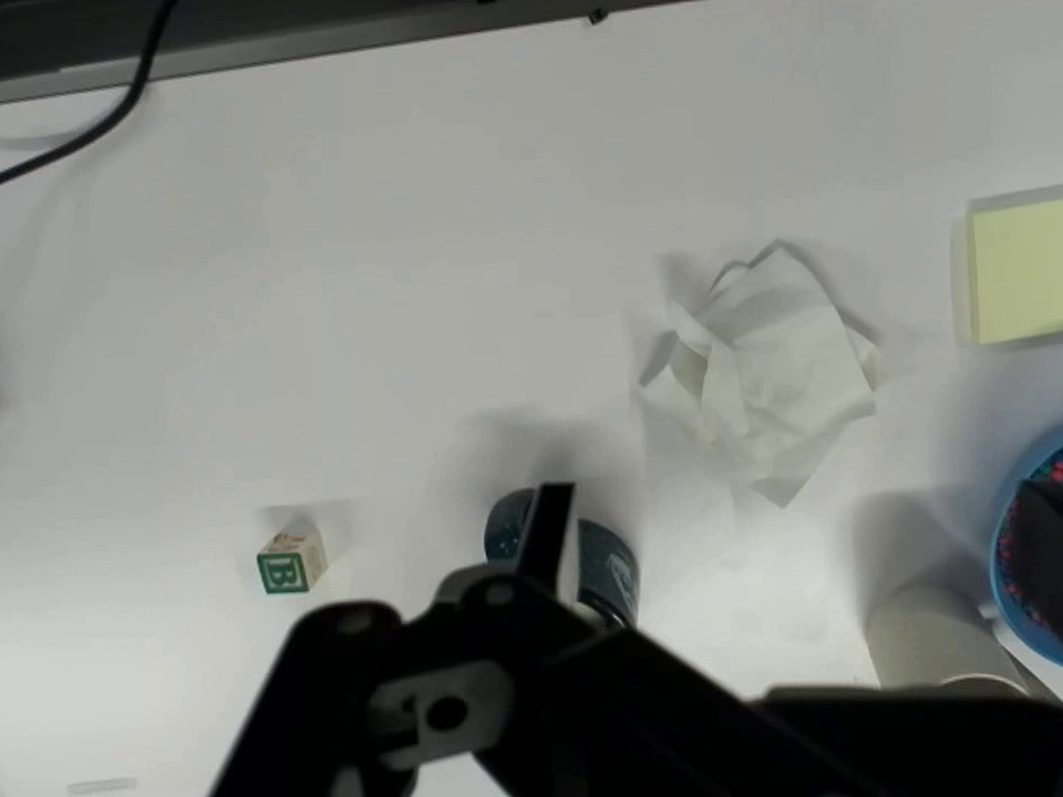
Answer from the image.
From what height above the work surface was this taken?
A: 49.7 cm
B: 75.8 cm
A
